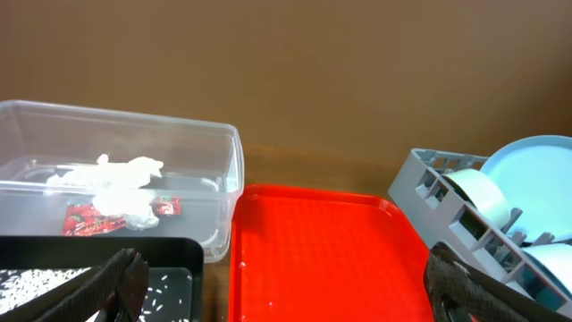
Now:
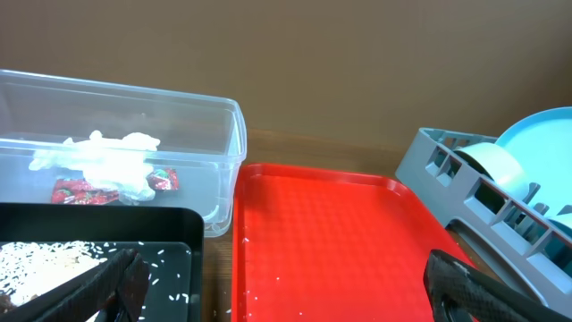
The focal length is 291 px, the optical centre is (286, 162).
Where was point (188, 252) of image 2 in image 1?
[189, 277]
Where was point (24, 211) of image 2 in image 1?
[40, 242]
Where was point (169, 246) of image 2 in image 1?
[172, 271]
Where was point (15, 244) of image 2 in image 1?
[33, 272]
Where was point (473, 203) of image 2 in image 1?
[457, 228]
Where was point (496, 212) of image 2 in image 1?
[478, 238]
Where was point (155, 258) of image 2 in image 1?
[159, 283]
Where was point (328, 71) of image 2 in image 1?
[325, 91]
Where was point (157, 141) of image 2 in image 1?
[161, 164]
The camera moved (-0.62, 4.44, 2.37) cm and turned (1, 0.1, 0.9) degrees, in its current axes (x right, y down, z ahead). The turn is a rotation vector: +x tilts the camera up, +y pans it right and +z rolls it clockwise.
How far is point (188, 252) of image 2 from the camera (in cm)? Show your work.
Match in image 1: (189, 277)
Lens distortion: small
With the camera's turn undone = (189, 277) rotated by (-1, -0.1, -0.9) degrees = (190, 285)
Shift in y = 285 − 252 = 33 px
Pixels from centre = 285 − 162 = 123 px
Depth = (focal length × move down − pixels from centre × move ahead) / shift = (291 × 4.44 − 123 × 2.37) / 33 = (1292.04 − 291.51) / 33 = 1000.53 / 33 = 30.3 cm
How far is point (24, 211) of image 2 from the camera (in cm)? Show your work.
Match in image 1: (40, 242)
Lens distortion: small
With the camera's turn undone = (40, 242) rotated by (-1, -0.1, -0.9) degrees = (39, 252)
Shift in y = 252 − 211 = 41 px
Pixels from centre = 252 − 162 = 90 px
Depth = (focal length × move down − pixels from centre × move ahead) / shift = (291 × 4.44 − 90 × 2.37) / 41 = (1292.04 − 213.3) / 41 = 1078.74 / 41 = 26.3 cm
